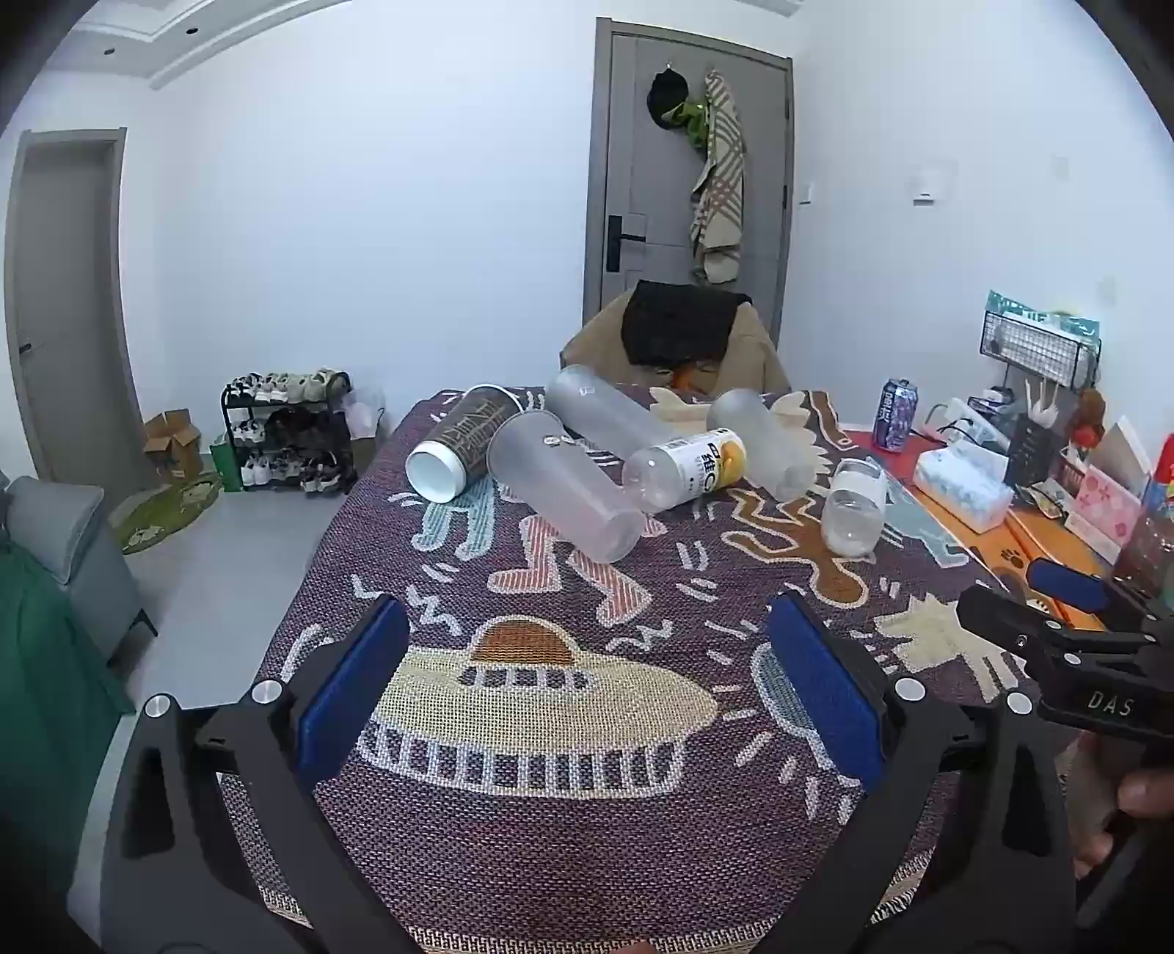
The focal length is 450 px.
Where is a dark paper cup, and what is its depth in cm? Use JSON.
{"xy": [459, 448], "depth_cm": 42.2}
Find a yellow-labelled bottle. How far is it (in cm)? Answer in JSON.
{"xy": [687, 470], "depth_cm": 41.6}
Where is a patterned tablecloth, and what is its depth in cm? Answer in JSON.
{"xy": [558, 845], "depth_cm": 16.4}
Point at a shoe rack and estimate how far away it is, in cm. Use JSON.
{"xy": [290, 434], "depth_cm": 166.6}
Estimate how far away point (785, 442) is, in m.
0.480
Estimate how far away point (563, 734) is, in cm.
22.6
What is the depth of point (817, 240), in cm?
147.2
